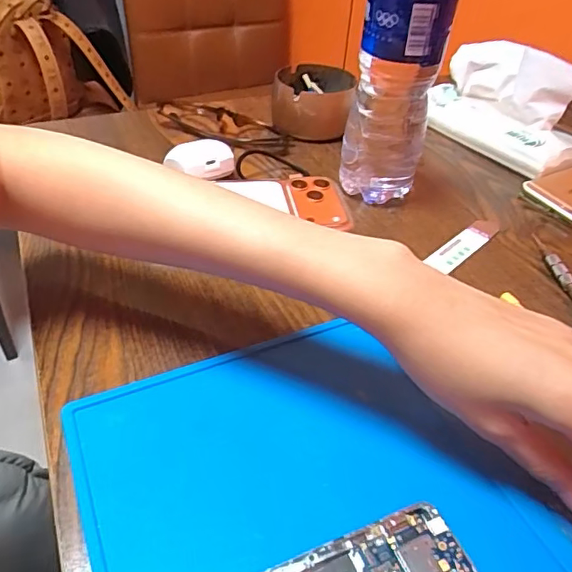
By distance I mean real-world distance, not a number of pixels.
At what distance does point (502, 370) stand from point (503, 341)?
1.3cm

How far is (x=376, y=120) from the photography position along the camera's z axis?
42.0 centimetres

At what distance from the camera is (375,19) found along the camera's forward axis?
1.218ft

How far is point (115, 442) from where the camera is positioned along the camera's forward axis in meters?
0.271

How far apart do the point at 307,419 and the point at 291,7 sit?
1.307m

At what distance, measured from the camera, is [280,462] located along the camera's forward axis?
271 mm

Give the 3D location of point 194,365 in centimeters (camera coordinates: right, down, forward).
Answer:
(-5.4, 4.6, 31.2)

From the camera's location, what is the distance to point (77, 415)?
0.926ft

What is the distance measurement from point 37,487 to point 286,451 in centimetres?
33.2

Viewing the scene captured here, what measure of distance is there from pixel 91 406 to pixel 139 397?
2.5cm

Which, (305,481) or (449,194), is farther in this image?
(449,194)

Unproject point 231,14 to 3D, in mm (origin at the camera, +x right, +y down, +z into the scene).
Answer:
(-137, -678, 1322)

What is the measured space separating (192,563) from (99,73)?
1.131 metres

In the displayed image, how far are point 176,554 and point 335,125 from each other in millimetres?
425

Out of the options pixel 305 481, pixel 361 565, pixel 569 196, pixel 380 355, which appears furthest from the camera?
pixel 569 196

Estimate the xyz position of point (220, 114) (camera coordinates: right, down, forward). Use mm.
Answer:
(-67, -175, 542)

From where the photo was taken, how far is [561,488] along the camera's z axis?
0.246 m

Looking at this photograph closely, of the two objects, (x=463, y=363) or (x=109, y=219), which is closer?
(x=463, y=363)

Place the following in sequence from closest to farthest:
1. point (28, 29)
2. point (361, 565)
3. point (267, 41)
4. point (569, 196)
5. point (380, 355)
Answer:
point (361, 565), point (380, 355), point (569, 196), point (28, 29), point (267, 41)

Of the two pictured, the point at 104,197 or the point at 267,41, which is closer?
the point at 104,197

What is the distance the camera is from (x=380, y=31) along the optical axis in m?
0.372

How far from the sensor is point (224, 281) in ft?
1.217

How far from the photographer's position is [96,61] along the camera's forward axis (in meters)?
1.110
